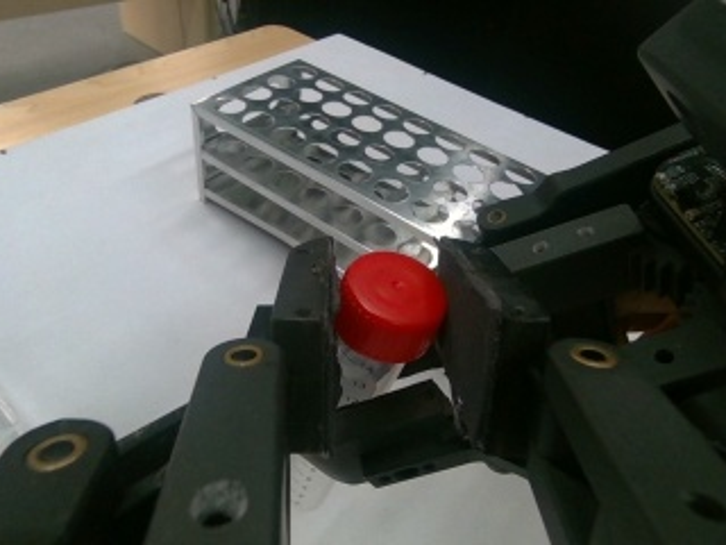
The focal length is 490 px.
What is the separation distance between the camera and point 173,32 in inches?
68.15

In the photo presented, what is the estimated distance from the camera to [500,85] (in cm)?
108.8

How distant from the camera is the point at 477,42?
3.518 ft

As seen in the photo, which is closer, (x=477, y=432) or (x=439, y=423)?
(x=477, y=432)

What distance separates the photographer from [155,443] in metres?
0.07

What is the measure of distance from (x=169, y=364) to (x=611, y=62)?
0.98 meters

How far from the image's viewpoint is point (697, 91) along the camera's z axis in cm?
10.1

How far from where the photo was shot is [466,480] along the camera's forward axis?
0.23 m

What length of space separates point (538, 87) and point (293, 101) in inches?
34.57

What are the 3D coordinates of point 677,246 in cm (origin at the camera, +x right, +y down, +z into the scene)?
(6.7, -0.6, 10.9)

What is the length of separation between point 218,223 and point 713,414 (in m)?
0.29

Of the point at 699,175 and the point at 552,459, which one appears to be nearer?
the point at 552,459

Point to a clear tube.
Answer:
(355, 380)

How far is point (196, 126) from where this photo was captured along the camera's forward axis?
0.30 m

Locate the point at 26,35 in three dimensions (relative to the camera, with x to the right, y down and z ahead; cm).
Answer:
(-132.6, -93.4, 185.2)

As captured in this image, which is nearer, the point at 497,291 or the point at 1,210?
the point at 497,291

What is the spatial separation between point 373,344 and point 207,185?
26.1cm

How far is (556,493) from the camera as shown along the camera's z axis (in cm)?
7.1
